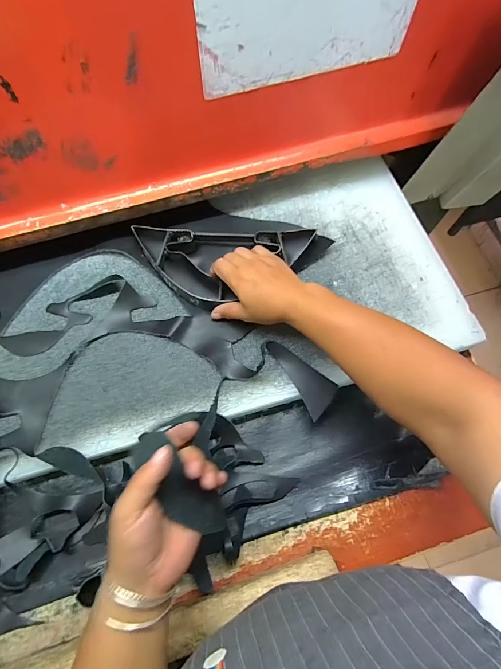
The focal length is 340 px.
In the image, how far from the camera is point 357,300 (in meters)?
0.509

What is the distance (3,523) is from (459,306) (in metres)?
0.682

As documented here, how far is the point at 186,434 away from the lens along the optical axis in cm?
31.2

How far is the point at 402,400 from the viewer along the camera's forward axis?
13.19 inches

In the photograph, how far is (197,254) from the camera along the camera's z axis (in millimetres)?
518

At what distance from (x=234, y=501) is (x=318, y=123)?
52.3 centimetres

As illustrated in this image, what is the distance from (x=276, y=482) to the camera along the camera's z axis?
43.1cm

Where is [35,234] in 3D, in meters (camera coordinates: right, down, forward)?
(-0.298, -0.136, 0.465)

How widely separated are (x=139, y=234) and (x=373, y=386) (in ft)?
1.315

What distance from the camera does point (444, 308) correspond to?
50.4 centimetres

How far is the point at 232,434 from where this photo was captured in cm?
44.7

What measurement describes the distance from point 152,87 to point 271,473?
0.474 meters

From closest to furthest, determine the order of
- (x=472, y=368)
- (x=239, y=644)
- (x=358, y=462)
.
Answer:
1. (x=239, y=644)
2. (x=472, y=368)
3. (x=358, y=462)

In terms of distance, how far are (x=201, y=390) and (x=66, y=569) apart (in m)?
0.267

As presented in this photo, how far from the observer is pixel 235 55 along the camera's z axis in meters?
0.381

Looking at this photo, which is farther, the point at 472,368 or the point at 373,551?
the point at 373,551

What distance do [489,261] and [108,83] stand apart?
6.320 feet

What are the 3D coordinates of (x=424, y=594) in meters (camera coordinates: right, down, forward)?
(0.113, 0.170, 0.217)

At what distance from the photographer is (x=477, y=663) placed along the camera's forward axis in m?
0.169

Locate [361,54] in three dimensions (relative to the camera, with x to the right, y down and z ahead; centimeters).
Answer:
(12.9, -32.7, 42.5)

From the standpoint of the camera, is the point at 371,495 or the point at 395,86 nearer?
the point at 371,495

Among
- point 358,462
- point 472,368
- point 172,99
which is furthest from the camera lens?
point 358,462
